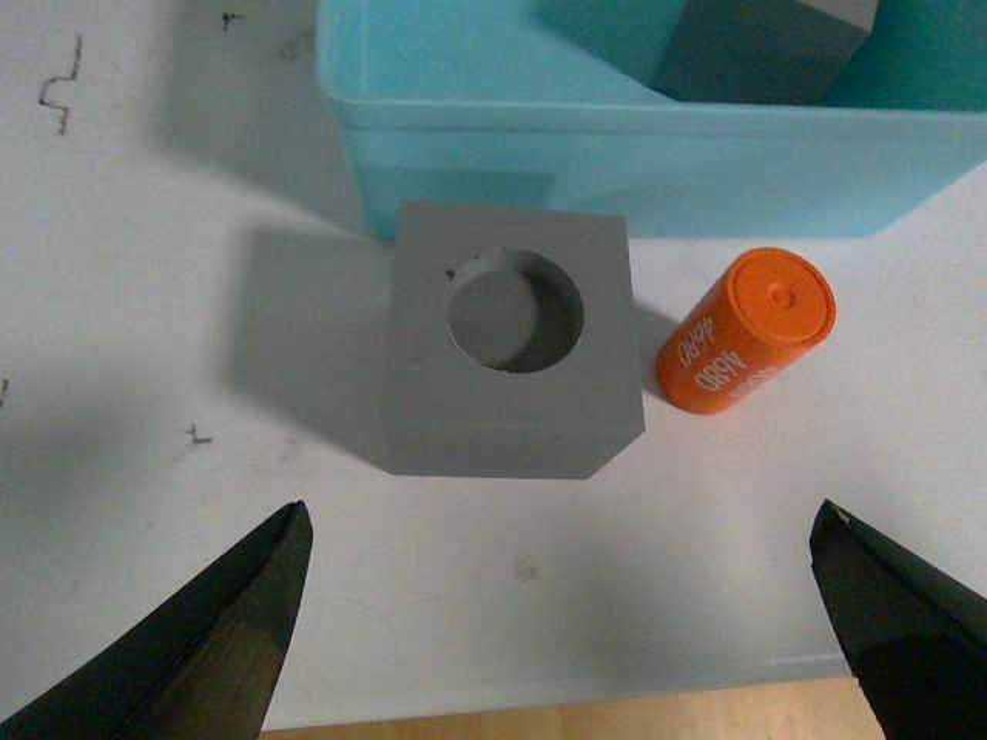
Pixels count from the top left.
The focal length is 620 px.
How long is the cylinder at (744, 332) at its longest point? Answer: I'd guess 85mm.
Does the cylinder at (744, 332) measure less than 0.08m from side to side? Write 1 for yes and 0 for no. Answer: 1
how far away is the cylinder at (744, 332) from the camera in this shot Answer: Depth: 232mm.
